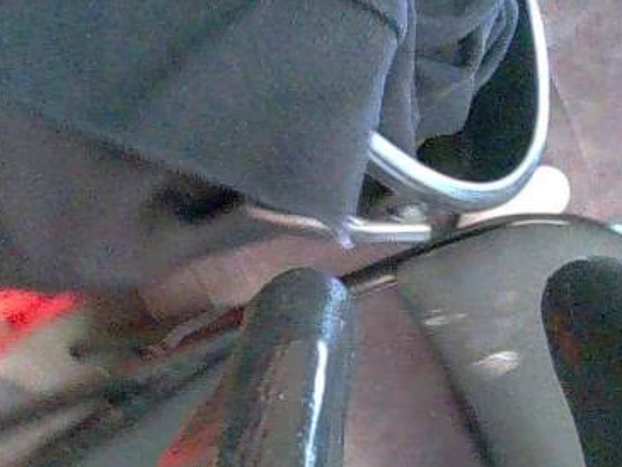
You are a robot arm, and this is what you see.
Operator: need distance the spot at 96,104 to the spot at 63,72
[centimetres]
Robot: about 0.8cm
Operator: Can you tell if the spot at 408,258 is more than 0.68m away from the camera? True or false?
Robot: false
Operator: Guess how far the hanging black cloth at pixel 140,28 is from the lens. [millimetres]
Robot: about 135mm
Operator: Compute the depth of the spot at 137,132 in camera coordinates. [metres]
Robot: about 0.138m
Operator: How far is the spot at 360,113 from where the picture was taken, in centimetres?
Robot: about 15.3cm
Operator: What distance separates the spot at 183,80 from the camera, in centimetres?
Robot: about 13.8cm
